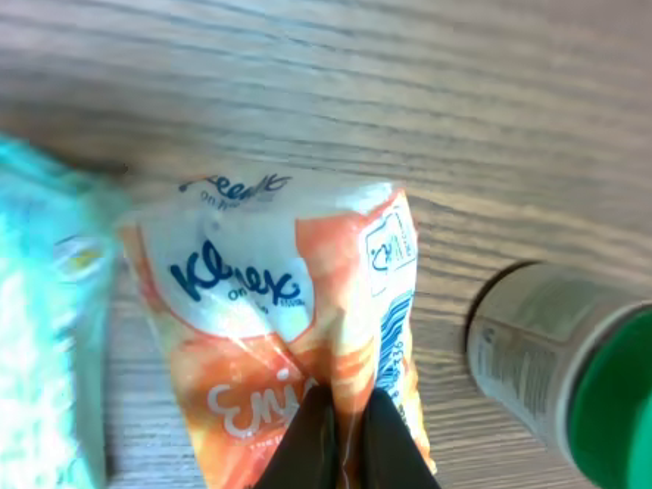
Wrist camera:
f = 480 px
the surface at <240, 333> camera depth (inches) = 3.8
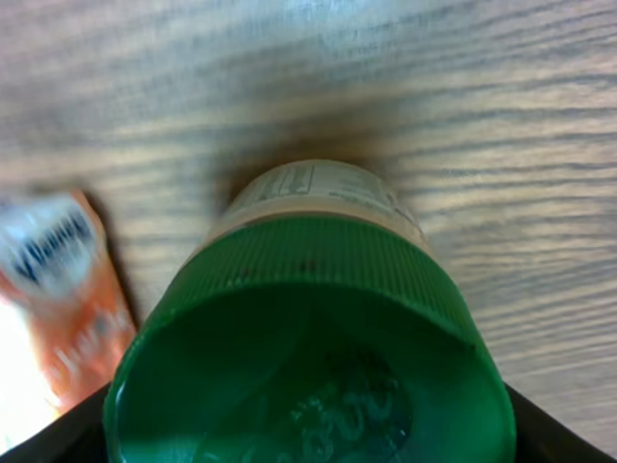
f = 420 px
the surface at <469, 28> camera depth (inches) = 4.8
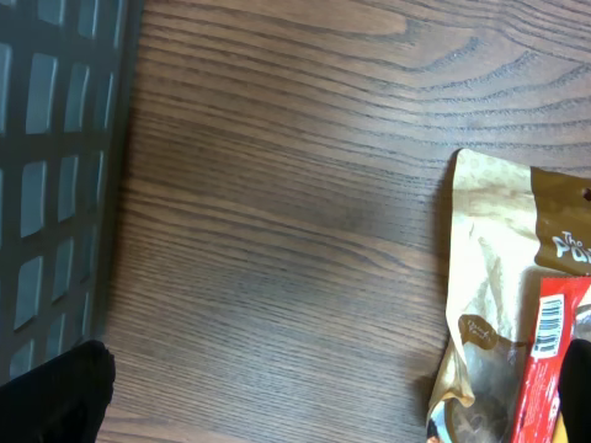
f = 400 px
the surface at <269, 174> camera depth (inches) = 9.4
